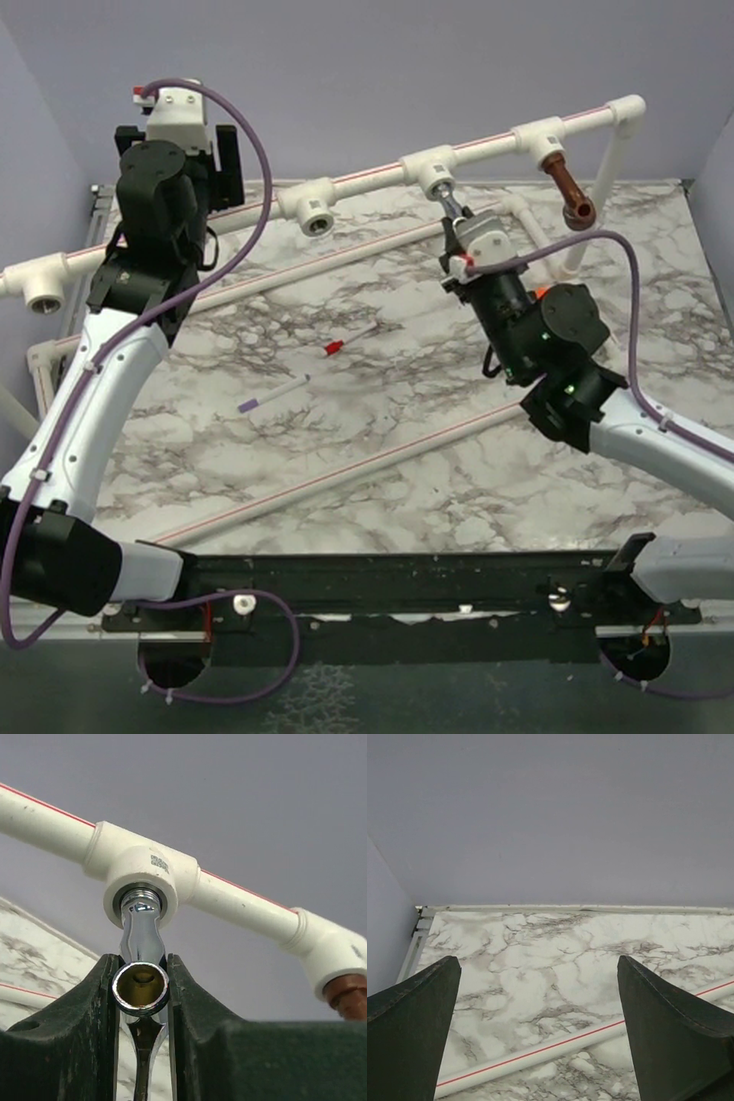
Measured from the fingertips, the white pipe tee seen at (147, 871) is 4.3 centimetres away.
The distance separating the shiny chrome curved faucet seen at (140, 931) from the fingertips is 1.5 centimetres.
